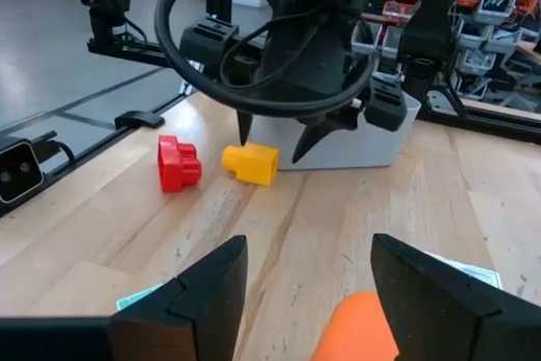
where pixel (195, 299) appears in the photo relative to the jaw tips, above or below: below
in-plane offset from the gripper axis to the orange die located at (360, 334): 3 cm to the right, 5 cm down
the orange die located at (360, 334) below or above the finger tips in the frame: below
